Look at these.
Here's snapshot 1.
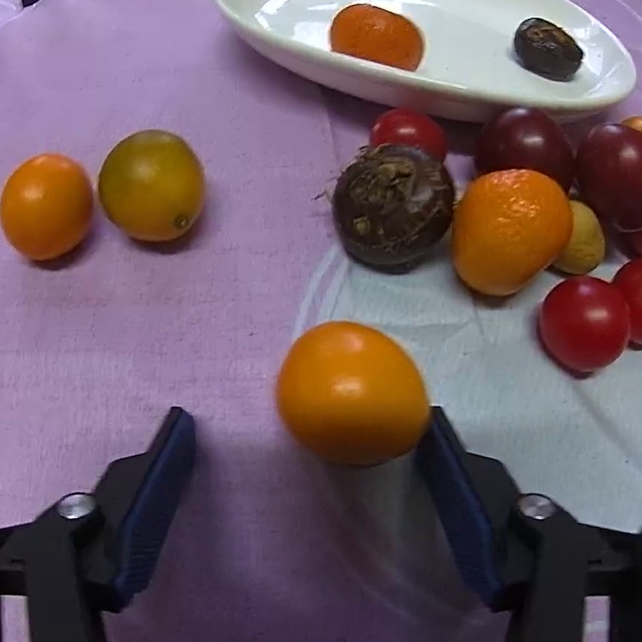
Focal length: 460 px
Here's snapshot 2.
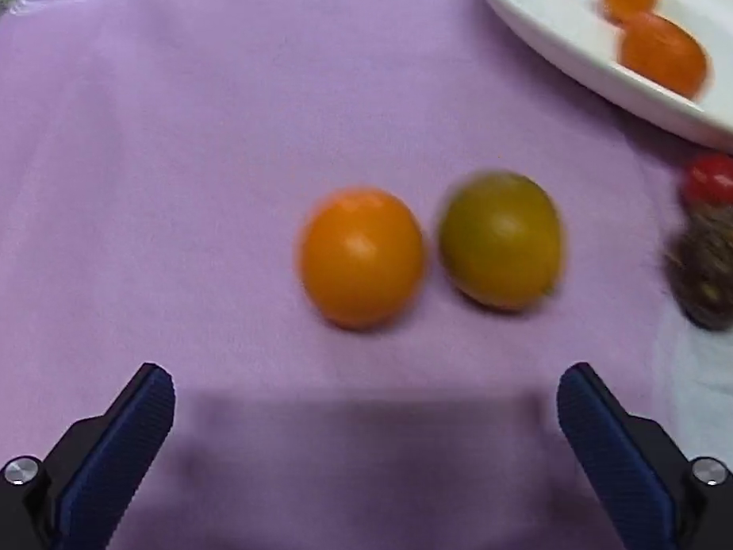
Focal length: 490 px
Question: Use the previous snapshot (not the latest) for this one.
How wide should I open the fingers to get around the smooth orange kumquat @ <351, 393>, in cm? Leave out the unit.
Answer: 3.8

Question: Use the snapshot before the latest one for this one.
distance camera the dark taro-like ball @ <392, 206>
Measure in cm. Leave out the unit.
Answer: 13.9

